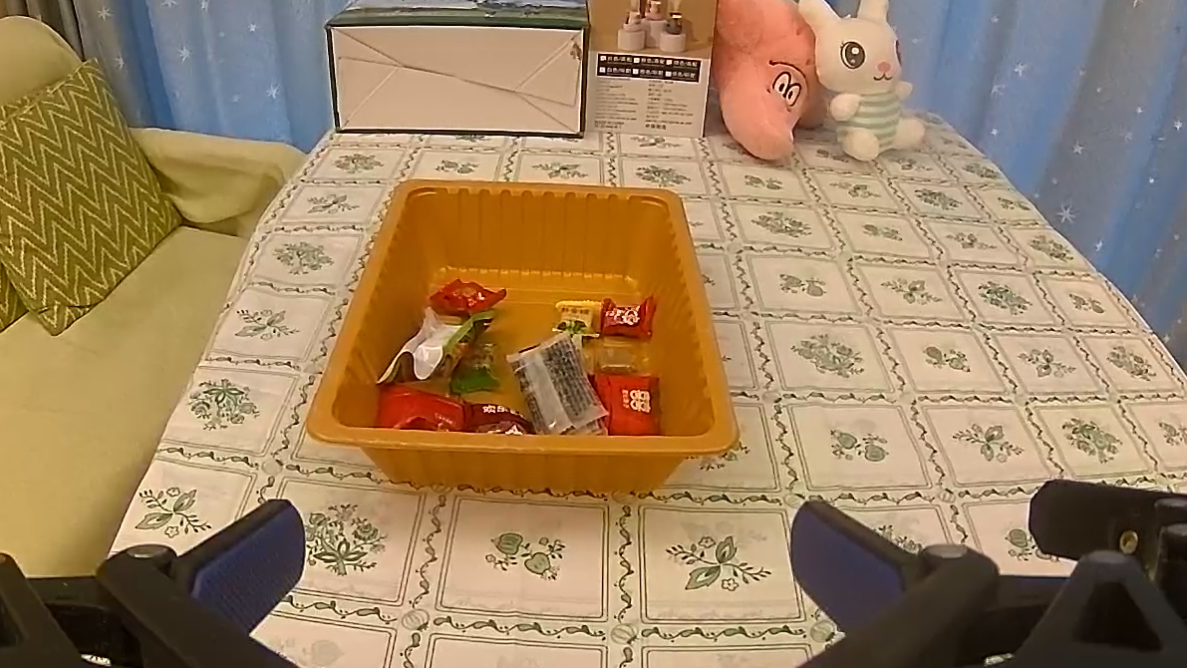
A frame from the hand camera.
Input: Which way should the camera pan to bring the white rabbit plush at column 858, row 49 to the centre of the view, left or right?
Output: Right
Input: After rotating the image a quarter turn to the right, would the small dark red candy at column 626, row 395 sit below or above the white rabbit plush at column 858, row 49?
Output: Above
